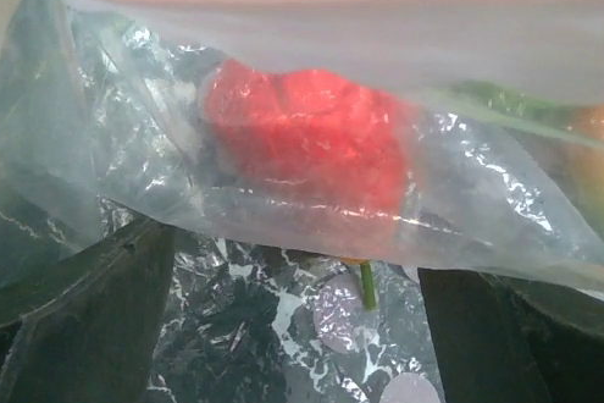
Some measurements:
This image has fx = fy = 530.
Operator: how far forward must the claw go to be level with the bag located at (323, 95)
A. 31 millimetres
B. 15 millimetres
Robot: B.
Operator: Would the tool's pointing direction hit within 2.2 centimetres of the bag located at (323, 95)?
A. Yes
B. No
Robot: B.
